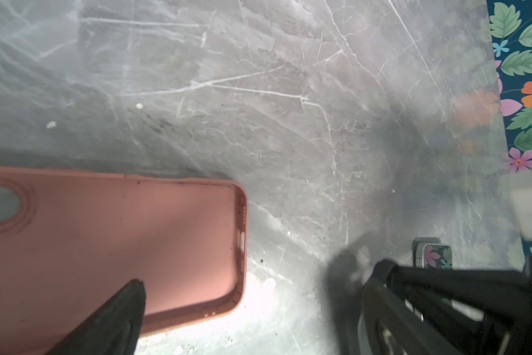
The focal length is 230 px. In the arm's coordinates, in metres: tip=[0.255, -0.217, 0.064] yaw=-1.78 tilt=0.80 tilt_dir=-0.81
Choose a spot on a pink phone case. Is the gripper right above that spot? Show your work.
Pink phone case: pixel (95, 231)
Going straight down, the gripper lands at: (209, 265)
Error right in the picture ≈ -0.059 m
Error up in the picture ≈ 0.022 m
Picture right, in the arm's axes = (cos(yaw), sin(yaw)) = (cos(-1.78), sin(-1.78)) = (-0.208, -0.978)
Picture up, in the arm's axes = (-sin(yaw), cos(yaw)) = (0.978, -0.208)
Move = error right × picture right + error up × picture up = -0.059 × (-0.208, -0.978) + 0.022 × (0.978, -0.208) = (0.034, 0.053) m
Goal = tip + move = (0.255, -0.217) + (0.034, 0.053) = (0.289, -0.164) m
Length of the move = √(0.034² + 0.053²) = 0.063 m
Lined up (within 0.02 m)? 0.063 ≥ 0.02, so no
